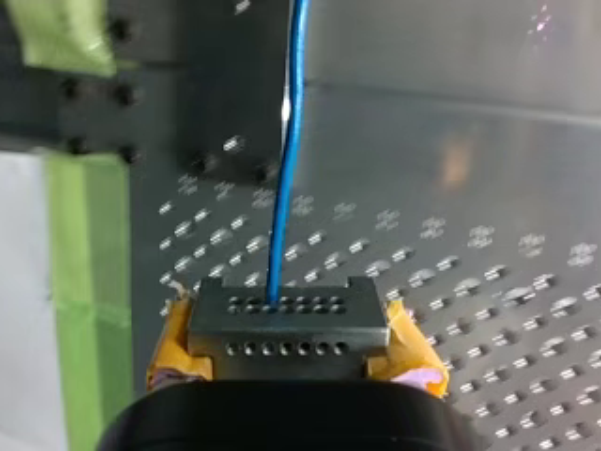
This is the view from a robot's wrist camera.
Question: What's the camera depth reading for the surface at <113, 51>? A rough figure will do. Write numbers in words.
Answer: Eleven inches

Question: Compute the depth of the surface at <156, 282> in camera coordinates. A rough figure will do. Write numbers in words.
Answer: Twelve inches

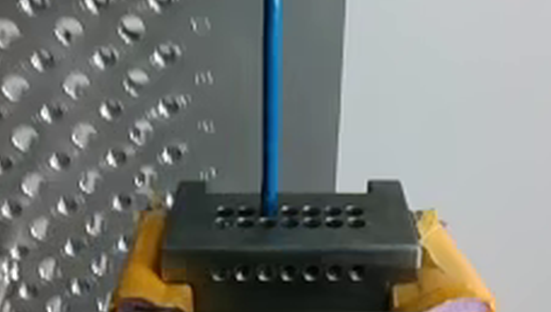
Question: What's the camera depth reading for the surface at <511, 117>? A rough figure will do. Write numbers in words.
Answer: Thirty-eight inches

Question: Compute the depth of the surface at <339, 293> in camera coordinates. A rough figure will do. Write numbers in words.
Answer: Five inches

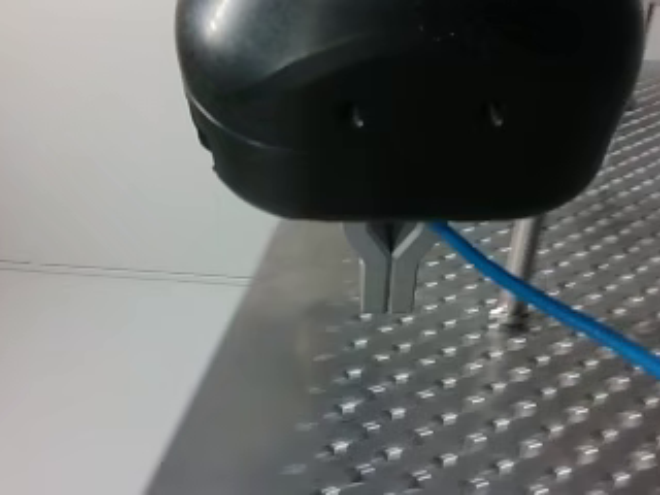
Question: What's the camera depth reading for the surface at <642, 81>? A rough figure will do. Write numbers in words.
Answer: Twenty-four inches

Question: Compute the depth of the surface at <13, 421> in camera coordinates. A rough figure will do. Write numbers in words.
Answer: Forty-four inches

